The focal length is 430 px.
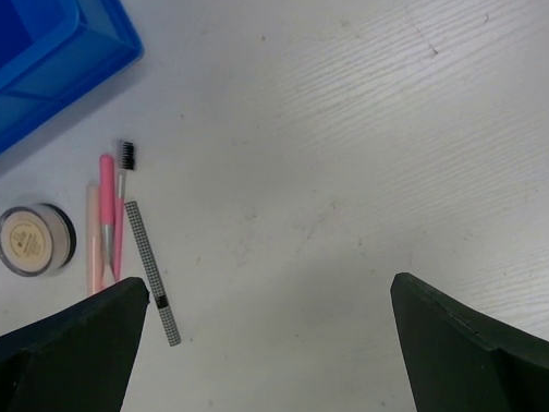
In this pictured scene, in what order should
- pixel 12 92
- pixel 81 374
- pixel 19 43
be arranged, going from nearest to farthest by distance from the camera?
pixel 81 374
pixel 12 92
pixel 19 43

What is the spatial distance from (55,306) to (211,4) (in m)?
0.298

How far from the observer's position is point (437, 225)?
1.022 ft

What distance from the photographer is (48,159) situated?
0.380 metres

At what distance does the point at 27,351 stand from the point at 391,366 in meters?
0.302

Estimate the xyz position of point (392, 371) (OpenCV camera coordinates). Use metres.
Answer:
(0.093, 0.130, 0.331)

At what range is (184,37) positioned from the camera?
34.0 cm

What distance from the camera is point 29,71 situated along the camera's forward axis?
28.6 cm

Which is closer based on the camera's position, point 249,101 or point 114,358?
point 114,358

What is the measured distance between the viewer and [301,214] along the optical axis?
33.4 centimetres

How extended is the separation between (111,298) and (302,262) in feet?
0.751

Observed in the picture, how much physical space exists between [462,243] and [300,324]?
13.9 centimetres

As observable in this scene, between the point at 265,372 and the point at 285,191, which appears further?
the point at 265,372

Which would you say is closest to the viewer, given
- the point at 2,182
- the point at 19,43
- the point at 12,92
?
the point at 12,92

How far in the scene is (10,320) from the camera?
0.411m

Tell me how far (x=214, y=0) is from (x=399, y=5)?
0.447 feet

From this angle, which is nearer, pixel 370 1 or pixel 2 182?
pixel 370 1

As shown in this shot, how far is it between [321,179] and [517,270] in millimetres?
156

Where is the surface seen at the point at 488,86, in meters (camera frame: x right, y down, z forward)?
(0.147, -0.082, 0.294)

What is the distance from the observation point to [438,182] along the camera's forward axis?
12.14 inches

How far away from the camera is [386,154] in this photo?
0.314 meters

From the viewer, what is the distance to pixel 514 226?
0.299 m

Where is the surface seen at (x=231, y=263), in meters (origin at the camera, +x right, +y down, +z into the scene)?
(-0.035, 0.047, 0.352)
